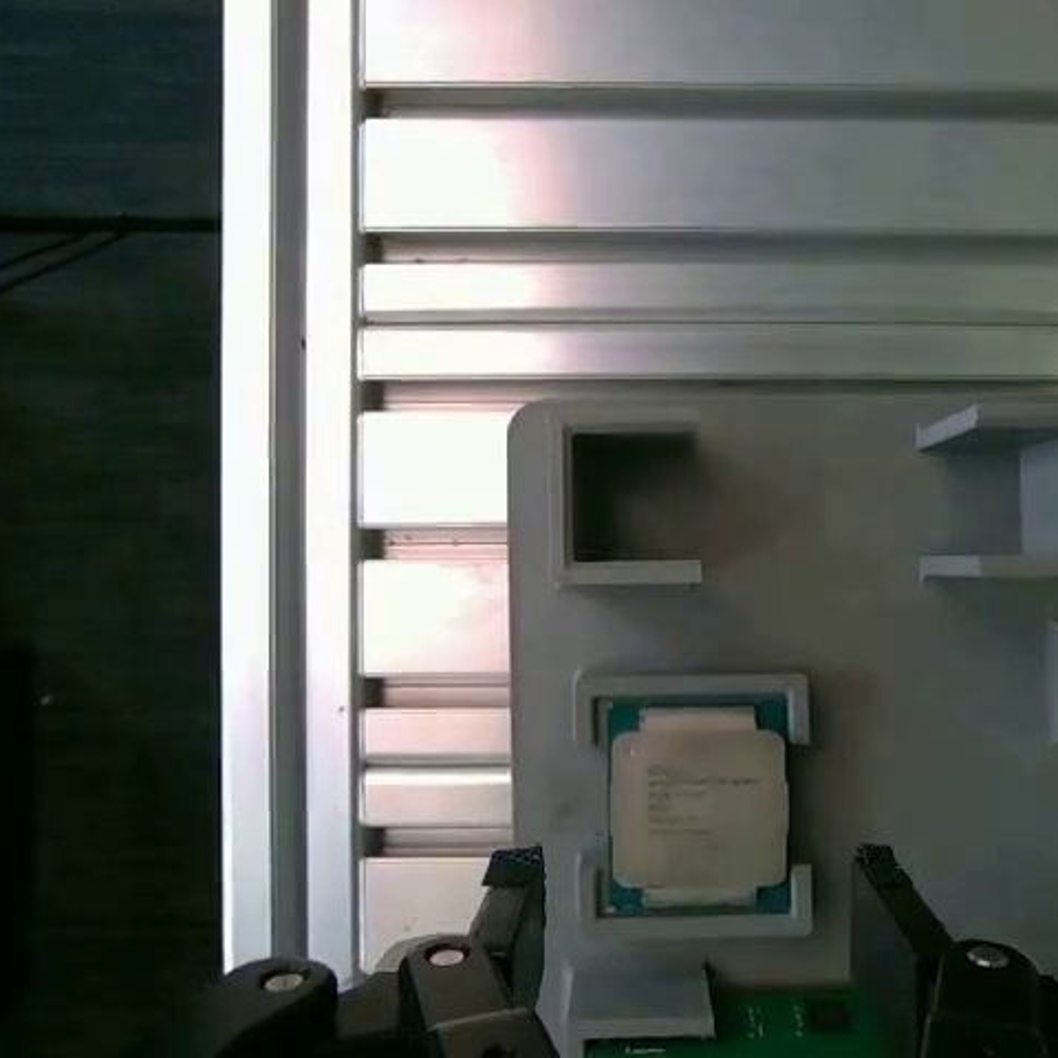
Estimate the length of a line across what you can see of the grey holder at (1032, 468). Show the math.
Physical size ≈ 3.8 cm
Edge pixels: (1018, 405), (1023, 577)
Size in the image = √((1023 − 1018)² + (577 − 405)²) = 172 px
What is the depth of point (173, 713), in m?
1.07
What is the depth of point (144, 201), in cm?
109.1
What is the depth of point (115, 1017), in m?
1.06
